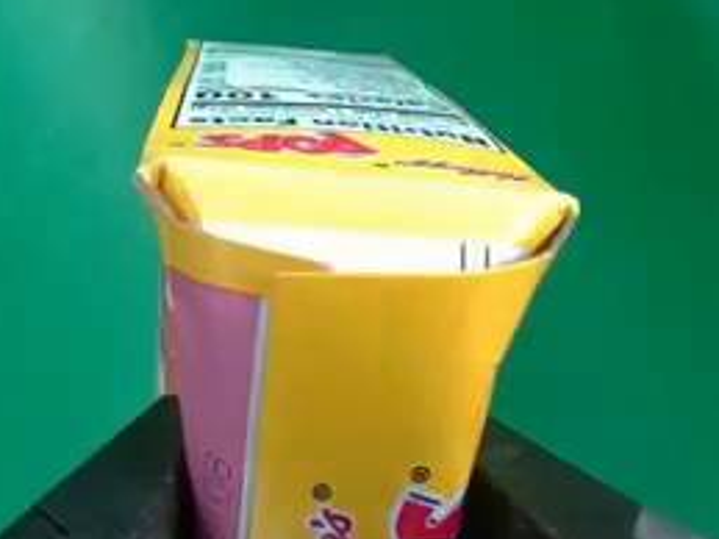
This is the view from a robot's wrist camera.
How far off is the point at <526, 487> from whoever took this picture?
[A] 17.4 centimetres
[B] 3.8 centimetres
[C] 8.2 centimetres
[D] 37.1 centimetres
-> [C] 8.2 centimetres
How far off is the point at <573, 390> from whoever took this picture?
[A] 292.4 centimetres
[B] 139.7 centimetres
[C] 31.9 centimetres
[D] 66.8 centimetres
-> [C] 31.9 centimetres
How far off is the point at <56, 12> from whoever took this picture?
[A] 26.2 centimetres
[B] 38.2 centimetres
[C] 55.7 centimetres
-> [B] 38.2 centimetres
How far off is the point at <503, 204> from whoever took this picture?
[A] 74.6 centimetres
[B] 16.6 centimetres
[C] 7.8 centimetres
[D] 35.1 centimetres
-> [C] 7.8 centimetres
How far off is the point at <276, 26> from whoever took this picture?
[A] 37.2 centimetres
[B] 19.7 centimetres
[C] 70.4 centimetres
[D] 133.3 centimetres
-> [A] 37.2 centimetres
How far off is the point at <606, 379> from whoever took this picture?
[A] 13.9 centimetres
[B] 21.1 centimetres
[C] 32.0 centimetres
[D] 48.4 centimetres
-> [C] 32.0 centimetres
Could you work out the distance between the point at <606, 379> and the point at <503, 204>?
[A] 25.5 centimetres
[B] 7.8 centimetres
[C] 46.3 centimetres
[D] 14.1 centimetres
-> [A] 25.5 centimetres
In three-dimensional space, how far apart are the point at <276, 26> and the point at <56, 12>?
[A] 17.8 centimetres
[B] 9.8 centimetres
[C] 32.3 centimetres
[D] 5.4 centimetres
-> [B] 9.8 centimetres
